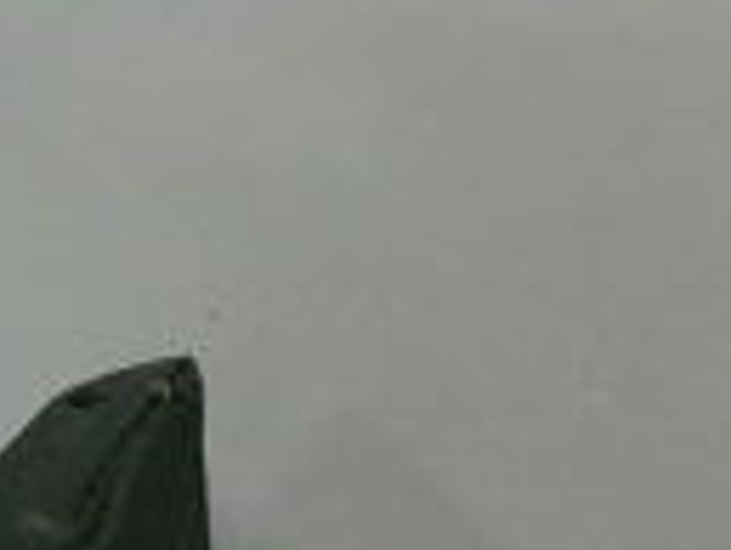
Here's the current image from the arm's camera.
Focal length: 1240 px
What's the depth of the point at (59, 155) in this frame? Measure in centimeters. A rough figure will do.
The camera is 14 centimeters from the point at (59, 155).
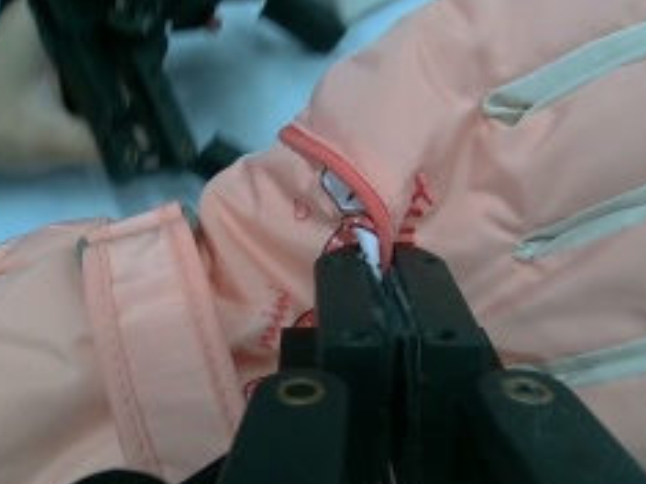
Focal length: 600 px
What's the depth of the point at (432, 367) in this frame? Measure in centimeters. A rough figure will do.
The camera is 8 centimeters from the point at (432, 367).
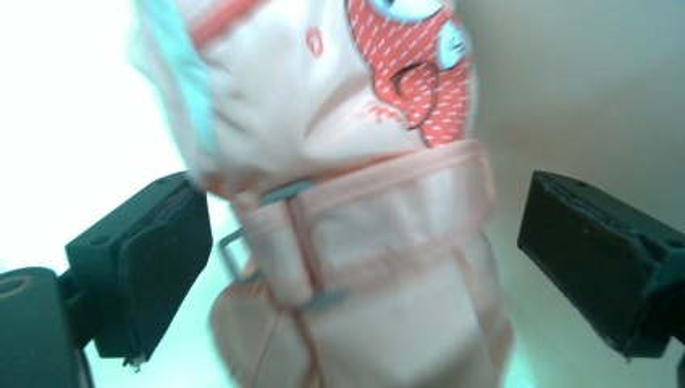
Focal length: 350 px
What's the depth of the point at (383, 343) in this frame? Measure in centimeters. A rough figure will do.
The camera is 7 centimeters from the point at (383, 343).
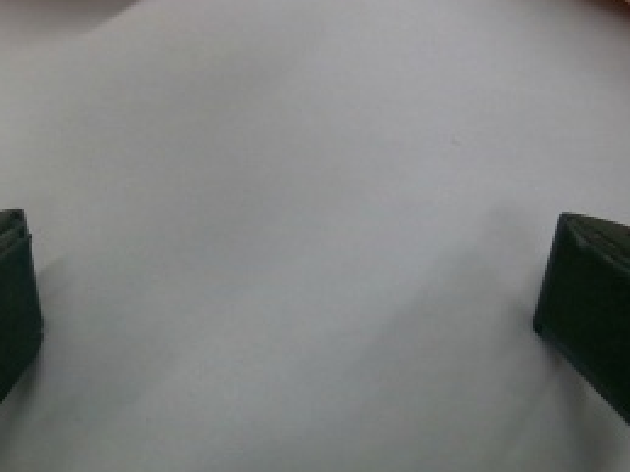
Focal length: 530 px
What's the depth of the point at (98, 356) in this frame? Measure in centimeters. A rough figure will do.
The camera is 9 centimeters from the point at (98, 356).
